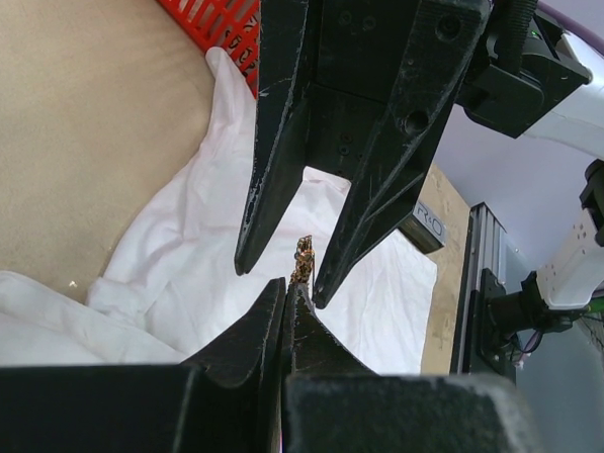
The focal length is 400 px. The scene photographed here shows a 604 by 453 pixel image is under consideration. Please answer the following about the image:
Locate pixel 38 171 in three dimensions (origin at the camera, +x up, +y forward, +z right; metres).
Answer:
(0.042, 0.297, -0.198)

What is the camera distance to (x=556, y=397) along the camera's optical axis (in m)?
0.748

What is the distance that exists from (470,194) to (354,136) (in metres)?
0.770

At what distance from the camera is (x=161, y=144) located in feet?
1.246

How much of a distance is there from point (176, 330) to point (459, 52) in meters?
0.278

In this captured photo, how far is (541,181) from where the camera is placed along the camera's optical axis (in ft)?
2.629

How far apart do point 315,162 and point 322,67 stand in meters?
0.053

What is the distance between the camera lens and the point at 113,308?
26.7 centimetres

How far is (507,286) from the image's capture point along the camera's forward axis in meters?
0.788

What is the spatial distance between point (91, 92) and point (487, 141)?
0.710 metres

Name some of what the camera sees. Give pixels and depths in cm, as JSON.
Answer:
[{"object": "brooch", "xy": [304, 260], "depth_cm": 15.4}]

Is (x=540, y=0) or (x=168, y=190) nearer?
(x=168, y=190)

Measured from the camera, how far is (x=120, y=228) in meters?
0.322

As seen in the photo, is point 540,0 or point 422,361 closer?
point 422,361

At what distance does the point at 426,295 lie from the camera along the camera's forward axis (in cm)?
58.3

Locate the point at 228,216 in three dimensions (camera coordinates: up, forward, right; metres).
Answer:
(0.010, 0.395, -0.073)

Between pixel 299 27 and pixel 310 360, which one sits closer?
pixel 310 360

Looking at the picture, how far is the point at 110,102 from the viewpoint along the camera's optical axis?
361mm
